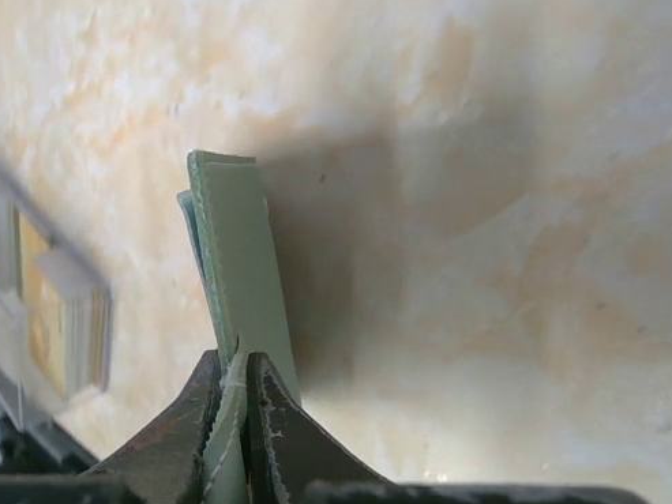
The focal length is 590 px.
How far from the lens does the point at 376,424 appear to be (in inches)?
8.84

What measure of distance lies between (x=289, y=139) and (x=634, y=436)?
145 mm

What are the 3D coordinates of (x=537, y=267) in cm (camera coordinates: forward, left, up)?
(17.0, -5.5, -0.5)

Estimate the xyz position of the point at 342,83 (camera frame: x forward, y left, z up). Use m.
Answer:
(0.201, -0.001, 0.056)

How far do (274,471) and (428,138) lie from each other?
130 millimetres

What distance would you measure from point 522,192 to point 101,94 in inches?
9.25

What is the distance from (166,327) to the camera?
315 mm

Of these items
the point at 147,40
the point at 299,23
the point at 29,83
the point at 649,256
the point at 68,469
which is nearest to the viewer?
the point at 649,256

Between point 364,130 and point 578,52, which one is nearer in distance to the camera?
point 578,52

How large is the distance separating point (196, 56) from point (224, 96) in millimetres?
23

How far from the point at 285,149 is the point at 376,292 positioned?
0.211 feet

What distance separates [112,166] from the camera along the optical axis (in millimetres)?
317

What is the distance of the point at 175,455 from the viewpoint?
0.079 meters

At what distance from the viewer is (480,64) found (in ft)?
0.555

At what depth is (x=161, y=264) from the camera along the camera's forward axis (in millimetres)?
304

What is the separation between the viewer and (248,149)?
238mm

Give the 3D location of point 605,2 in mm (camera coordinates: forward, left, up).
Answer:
(147, -61, 57)

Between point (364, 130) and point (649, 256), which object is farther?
point (364, 130)

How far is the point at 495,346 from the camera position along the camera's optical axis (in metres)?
0.184

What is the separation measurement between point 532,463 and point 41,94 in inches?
13.52

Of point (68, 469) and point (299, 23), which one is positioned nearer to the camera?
point (299, 23)

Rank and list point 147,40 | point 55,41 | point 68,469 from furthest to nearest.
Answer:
point 68,469 > point 55,41 > point 147,40

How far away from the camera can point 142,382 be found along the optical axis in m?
0.351
